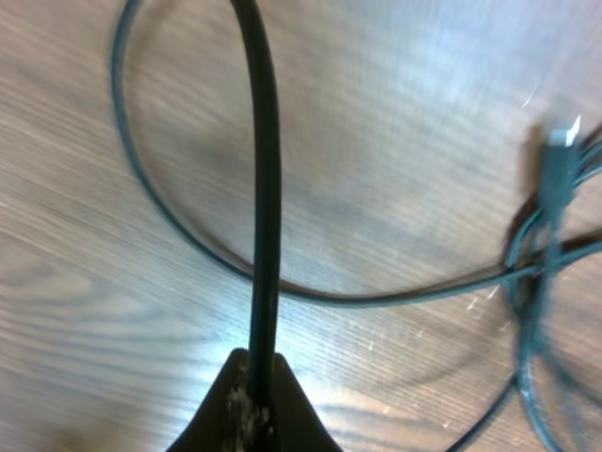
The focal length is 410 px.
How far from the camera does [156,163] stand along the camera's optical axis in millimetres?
181

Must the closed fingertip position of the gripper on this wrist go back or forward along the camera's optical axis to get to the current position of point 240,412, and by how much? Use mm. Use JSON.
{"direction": "back", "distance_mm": 29}

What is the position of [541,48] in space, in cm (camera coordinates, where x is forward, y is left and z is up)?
(16.5, -9.2, 6.8)

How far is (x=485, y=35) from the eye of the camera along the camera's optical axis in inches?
6.42

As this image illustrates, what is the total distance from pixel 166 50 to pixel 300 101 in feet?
0.197

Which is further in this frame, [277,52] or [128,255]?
[128,255]

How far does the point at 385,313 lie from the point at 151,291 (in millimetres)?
118

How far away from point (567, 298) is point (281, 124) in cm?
15.4

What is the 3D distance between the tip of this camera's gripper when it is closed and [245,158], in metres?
0.108

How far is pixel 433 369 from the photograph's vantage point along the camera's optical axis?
0.702 ft

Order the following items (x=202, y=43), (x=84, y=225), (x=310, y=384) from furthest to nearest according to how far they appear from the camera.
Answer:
(x=310, y=384) → (x=84, y=225) → (x=202, y=43)

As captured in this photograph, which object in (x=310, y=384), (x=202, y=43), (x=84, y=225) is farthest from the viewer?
(x=310, y=384)

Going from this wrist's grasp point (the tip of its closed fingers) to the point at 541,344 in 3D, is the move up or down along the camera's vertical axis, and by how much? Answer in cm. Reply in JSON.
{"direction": "down", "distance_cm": 2.4}

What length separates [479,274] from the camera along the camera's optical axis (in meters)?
0.196

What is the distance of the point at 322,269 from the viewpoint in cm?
19.7

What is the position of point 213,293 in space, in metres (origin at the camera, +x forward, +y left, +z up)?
(0.202, 0.044, -0.034)

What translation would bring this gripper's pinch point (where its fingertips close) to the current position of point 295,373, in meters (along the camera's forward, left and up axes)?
(0.123, -0.007, -0.045)

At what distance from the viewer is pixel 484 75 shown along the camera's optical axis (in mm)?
168

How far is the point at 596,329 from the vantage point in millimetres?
204

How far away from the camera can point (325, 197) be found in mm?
186

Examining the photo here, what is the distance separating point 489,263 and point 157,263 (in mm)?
157

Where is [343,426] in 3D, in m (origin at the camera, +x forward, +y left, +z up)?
(0.228, -0.023, -0.111)

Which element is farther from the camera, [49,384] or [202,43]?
[49,384]

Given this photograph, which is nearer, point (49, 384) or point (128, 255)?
point (128, 255)

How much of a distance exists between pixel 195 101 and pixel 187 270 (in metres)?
0.081

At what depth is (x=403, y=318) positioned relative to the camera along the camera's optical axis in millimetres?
204

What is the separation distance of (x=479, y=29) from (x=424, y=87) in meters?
0.028
